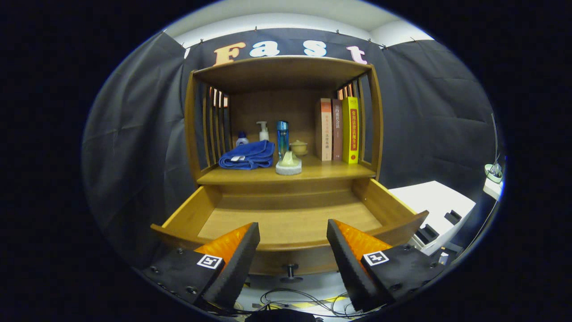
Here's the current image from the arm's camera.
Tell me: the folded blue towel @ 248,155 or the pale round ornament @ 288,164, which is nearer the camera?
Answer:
the pale round ornament
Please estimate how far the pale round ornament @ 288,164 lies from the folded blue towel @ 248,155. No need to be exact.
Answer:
6 inches
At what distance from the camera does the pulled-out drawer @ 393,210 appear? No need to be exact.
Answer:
11 inches
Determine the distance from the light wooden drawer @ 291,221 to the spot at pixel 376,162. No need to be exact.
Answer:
13 inches
